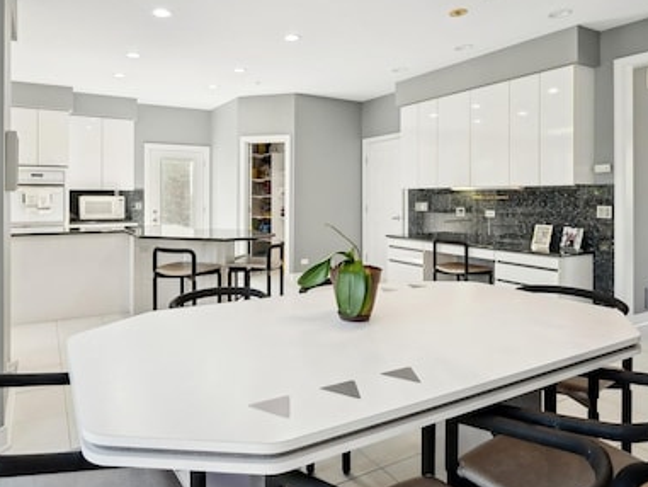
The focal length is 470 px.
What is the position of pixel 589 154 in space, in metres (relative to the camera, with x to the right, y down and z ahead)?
(2.38, -0.83, 4.54)

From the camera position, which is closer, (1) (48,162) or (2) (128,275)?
(2) (128,275)

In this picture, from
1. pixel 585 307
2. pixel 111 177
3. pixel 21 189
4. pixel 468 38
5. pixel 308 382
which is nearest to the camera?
pixel 308 382

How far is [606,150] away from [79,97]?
6599 millimetres

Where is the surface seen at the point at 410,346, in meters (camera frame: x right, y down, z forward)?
(0.26, 0.31, 1.55)

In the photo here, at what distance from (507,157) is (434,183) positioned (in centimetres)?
96

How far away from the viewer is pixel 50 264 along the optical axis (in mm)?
4412

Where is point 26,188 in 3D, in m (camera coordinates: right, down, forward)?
(-3.93, -0.73, 5.83)

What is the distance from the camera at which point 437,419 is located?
116 centimetres

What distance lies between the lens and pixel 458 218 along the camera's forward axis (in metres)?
5.97

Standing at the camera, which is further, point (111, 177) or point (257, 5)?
point (111, 177)

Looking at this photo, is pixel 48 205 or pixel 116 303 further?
pixel 48 205

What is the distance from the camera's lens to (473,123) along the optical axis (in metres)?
5.21

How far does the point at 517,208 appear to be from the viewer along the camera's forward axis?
5299 millimetres

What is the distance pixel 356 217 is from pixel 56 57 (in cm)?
468

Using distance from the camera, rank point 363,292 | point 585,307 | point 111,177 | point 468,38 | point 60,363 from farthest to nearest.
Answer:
1. point 111,177
2. point 468,38
3. point 60,363
4. point 585,307
5. point 363,292

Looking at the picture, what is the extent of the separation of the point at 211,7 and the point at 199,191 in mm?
4607

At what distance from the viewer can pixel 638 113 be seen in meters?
4.58

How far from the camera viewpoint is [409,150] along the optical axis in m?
6.04

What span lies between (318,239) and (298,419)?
607 cm

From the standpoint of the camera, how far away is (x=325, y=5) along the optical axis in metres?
3.59

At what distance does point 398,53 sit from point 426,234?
7.94ft

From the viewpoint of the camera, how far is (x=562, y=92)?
4436 mm
